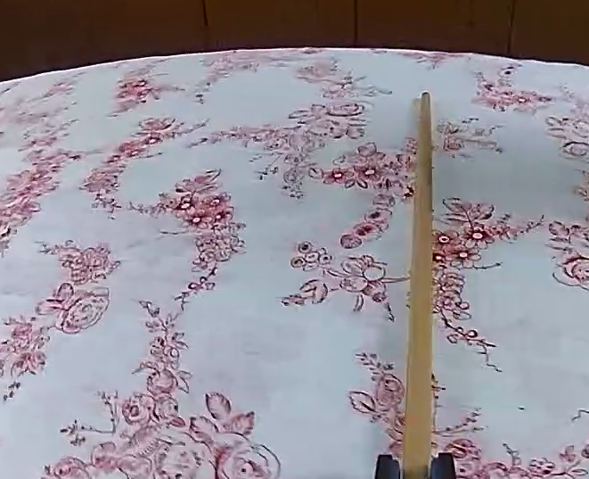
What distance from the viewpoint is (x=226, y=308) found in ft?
0.555

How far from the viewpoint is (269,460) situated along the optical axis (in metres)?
0.129

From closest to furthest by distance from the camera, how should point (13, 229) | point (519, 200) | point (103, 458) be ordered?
point (103, 458) < point (519, 200) < point (13, 229)

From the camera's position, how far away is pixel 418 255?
176 mm

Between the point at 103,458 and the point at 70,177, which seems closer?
the point at 103,458

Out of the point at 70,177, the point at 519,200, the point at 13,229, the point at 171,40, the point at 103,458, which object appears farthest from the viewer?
the point at 171,40

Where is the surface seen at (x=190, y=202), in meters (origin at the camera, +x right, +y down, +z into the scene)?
(-0.041, -0.015, 0.212)

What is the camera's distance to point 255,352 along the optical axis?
6.12 inches

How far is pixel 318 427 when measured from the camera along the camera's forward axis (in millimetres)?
135

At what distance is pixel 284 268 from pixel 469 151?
0.096 metres

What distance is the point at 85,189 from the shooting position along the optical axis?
9.05 inches

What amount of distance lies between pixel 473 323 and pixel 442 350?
1.4cm

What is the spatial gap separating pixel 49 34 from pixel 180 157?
57.36 inches

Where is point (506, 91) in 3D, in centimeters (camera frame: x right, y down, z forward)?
(10.3, -7.8, 25.7)

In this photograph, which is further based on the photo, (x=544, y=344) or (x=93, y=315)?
(x=93, y=315)

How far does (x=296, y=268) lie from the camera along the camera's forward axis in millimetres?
179

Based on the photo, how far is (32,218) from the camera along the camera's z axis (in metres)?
0.220

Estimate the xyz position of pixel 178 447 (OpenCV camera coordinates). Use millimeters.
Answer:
(-32, 52, 135)

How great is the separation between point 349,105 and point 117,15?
52.38 inches

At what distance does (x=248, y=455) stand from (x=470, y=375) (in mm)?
64

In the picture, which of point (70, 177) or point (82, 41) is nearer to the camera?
point (70, 177)

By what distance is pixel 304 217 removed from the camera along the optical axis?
0.648 feet
